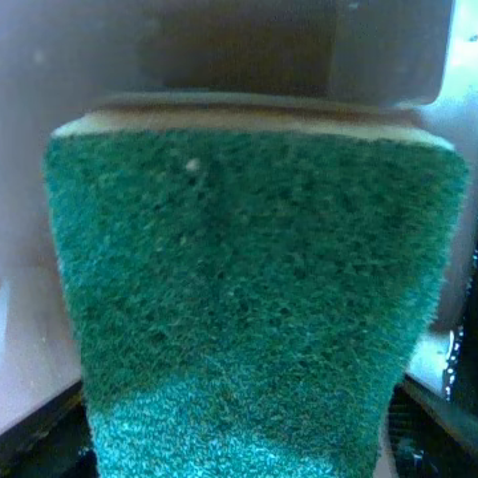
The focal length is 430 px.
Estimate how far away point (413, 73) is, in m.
0.079
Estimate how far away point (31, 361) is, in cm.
10.2
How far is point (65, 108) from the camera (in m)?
0.080
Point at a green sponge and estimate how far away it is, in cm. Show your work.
Pixel: (252, 243)
Opposite edges: (67, 302), (436, 302)
Size in pixels = 436 - 67 = 369 px
True size ~ 5.5 cm
Distance from the camera = focal length * true size / size in pixels = 430 * 5.5 / 369 = 6.4 cm
